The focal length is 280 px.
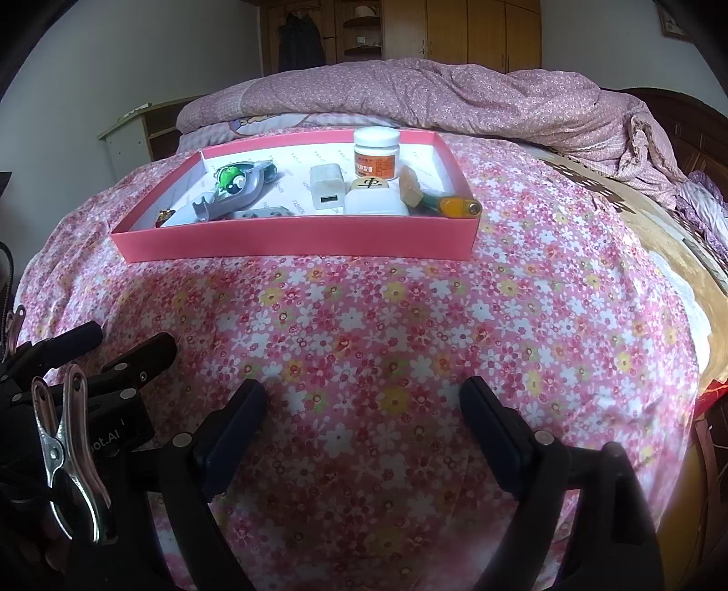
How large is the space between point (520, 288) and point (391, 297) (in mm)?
80

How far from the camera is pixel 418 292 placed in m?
0.152

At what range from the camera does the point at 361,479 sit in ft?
0.308

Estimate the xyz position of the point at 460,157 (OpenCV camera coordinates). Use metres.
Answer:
(0.106, -0.165, 0.267)

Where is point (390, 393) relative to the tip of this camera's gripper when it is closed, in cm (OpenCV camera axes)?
(1.0, 0.1, -1.2)

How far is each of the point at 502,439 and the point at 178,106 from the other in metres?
1.823

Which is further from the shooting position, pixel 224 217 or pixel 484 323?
pixel 224 217

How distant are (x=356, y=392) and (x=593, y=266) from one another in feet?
0.610

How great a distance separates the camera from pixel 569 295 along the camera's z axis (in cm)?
14.3

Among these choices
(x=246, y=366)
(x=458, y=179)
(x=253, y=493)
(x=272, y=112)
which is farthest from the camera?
(x=272, y=112)

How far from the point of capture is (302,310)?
14.6 cm

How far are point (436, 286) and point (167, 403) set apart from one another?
0.521 ft

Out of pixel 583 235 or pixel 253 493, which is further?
pixel 583 235

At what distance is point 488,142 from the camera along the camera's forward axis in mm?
465

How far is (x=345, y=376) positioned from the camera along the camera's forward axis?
0.123 m

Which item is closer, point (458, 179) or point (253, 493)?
point (253, 493)

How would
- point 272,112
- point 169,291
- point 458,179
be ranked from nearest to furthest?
point 169,291
point 458,179
point 272,112

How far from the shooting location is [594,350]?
11.8 centimetres

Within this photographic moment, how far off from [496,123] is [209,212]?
0.651 m

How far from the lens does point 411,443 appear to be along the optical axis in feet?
0.337

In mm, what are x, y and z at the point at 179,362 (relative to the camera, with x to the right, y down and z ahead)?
(-100, 31, 126)

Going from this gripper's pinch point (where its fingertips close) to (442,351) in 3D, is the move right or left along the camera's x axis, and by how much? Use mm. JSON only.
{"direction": "right", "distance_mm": 36}

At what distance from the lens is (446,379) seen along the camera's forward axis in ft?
0.392

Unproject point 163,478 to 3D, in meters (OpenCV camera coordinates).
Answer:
(-0.051, 0.044, 0.047)

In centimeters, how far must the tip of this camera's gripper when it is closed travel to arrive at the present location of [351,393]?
1.4

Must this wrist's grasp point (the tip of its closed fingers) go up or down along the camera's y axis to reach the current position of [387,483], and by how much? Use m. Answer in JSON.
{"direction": "down", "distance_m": 0.032}
